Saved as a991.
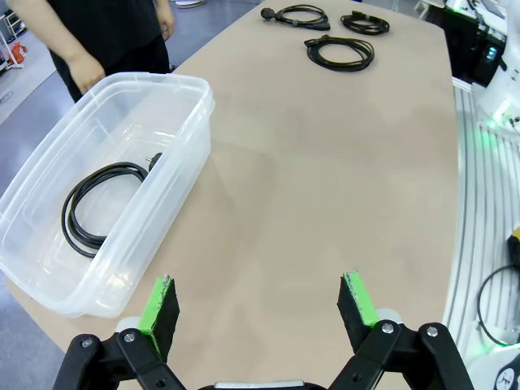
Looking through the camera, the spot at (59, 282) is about 32.5 cm away.
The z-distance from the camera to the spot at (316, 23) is 67.2 cm.
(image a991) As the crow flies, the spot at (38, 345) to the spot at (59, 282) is 131.8 cm.
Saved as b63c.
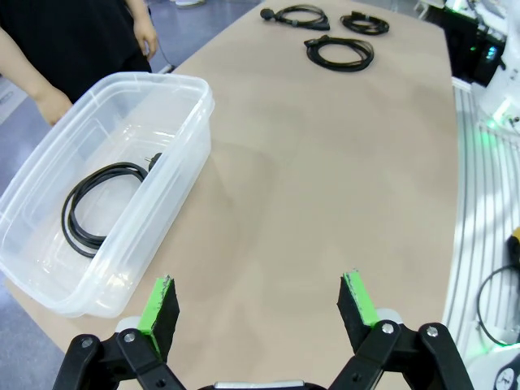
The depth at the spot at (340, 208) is 38.6 cm.
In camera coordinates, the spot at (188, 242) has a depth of 36.9 cm.
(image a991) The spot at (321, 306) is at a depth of 31.7 cm.
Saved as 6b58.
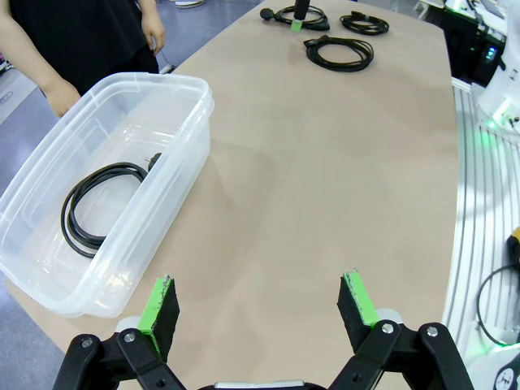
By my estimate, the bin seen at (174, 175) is 32.8 cm from the camera.
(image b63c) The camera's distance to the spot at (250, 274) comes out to 34.2 cm.
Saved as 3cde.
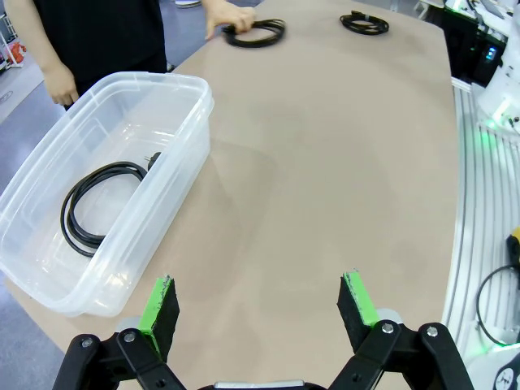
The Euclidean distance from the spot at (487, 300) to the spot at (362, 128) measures 41.9 cm.
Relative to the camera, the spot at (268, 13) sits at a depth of 75.4 cm.
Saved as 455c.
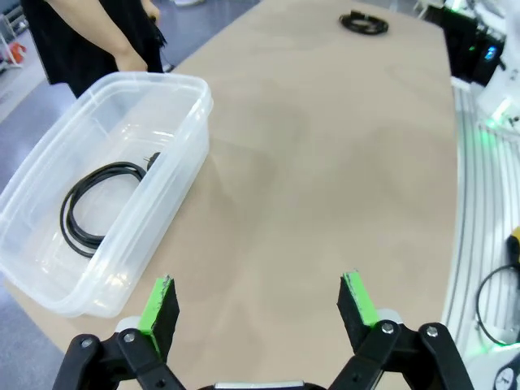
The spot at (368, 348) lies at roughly 8.0 cm from the camera.
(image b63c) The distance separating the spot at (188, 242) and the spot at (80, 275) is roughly 15.9 cm.
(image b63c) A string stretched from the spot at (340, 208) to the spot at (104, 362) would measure 34.8 cm.
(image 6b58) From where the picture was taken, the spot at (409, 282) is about 32.4 cm away.
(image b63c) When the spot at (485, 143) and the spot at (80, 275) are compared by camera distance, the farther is the spot at (485, 143).
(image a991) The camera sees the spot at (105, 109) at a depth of 41.4 cm.
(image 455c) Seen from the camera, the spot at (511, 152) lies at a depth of 62.5 cm.
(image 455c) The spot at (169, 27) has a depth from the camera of 268.3 cm.
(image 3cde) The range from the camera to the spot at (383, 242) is 35.5 cm.
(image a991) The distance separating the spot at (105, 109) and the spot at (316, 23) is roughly 57.2 cm.
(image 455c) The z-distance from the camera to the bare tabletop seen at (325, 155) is 43.6 cm.
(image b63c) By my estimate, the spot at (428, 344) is 8.0 cm from the camera.
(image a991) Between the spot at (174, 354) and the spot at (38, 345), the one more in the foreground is the spot at (174, 354).
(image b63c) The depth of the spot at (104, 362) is 8.3 cm.
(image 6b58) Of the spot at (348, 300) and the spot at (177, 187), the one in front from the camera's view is the spot at (348, 300).
